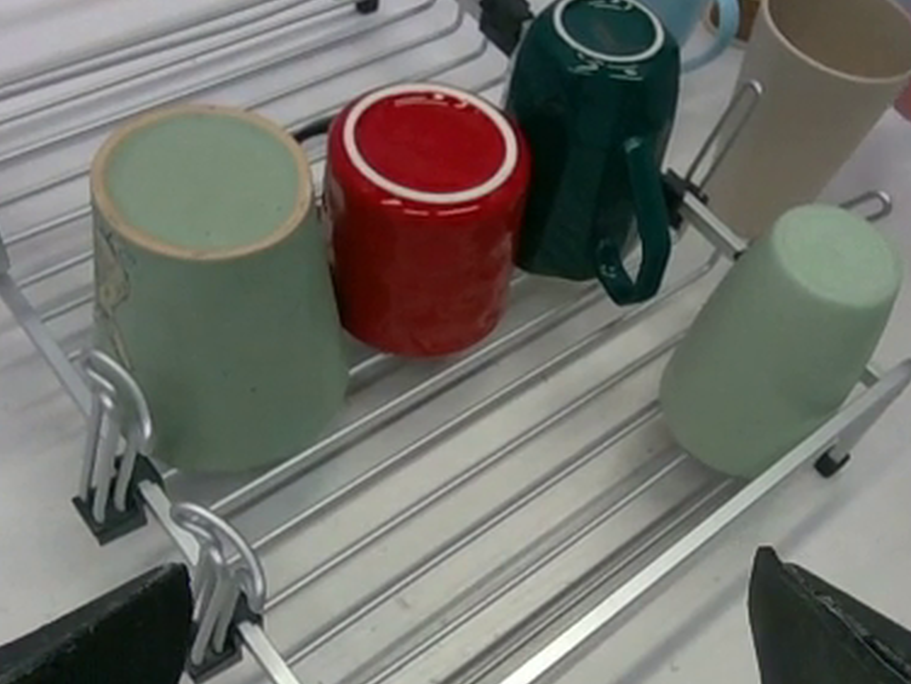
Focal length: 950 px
Operator: How long would the mint green cup at (774,355) be if I held it up to a ruler, in mm? Leave out the unit.
Robot: 120
Operator: Looking at the mint green cup at (774,355), how wide is it, in mm? Leave out the unit.
Robot: 68
Operator: Which one's nearer, the red cup at (427,166) or the tan-brown cup at (858,52)?
Robot: red cup
